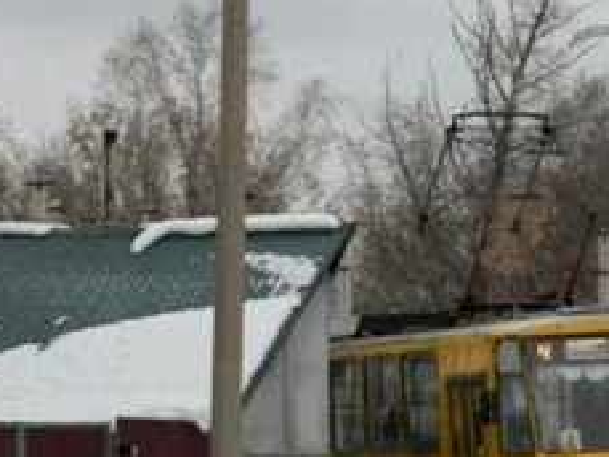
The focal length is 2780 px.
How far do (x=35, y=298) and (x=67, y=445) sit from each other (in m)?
5.55

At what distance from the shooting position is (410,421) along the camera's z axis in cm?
2972

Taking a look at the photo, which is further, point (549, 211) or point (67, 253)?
point (549, 211)

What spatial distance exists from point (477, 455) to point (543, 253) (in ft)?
144

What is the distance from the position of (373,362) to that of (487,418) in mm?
3779

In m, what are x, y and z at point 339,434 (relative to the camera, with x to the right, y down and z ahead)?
(0.40, 2.38, 32.11)

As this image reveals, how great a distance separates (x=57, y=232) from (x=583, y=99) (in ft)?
152

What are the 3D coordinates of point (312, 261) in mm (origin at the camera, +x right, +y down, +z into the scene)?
(80, 330, 27616)

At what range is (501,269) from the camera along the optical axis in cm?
6384

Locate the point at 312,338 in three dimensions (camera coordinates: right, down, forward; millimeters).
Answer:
(79, 1090, 27501)

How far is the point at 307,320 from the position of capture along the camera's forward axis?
27474 millimetres

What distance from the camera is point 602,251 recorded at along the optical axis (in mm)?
45545

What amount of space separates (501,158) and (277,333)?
31.2 meters

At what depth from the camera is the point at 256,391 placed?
87.5 ft

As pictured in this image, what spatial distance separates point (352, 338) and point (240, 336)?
8062 millimetres

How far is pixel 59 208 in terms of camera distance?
7160 centimetres

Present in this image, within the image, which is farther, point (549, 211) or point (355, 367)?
point (549, 211)

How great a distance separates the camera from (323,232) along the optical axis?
28034 mm

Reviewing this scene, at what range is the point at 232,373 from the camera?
23.9 metres

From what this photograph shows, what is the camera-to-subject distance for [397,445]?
3008 cm
